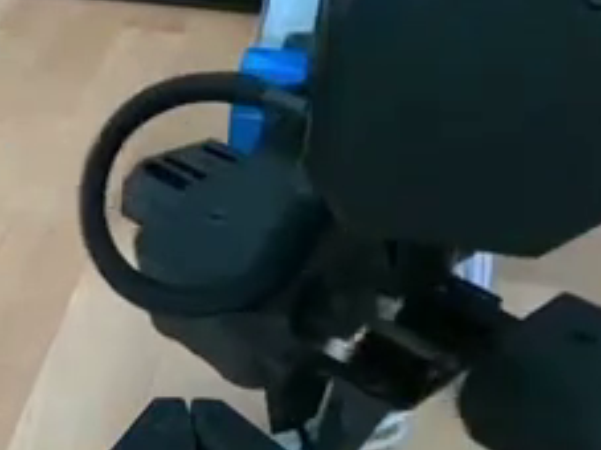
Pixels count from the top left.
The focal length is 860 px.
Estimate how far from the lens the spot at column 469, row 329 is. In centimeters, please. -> Depth: 25.2 centimeters.
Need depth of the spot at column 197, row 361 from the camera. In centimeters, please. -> 36.4 centimeters from the camera.
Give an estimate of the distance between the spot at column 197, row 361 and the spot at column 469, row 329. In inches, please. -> My estimate is 5.7 inches.
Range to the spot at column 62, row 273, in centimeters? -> 39.7 centimeters or so.
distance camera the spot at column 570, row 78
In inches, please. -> About 6.5 inches.
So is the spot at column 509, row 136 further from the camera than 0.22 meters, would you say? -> No
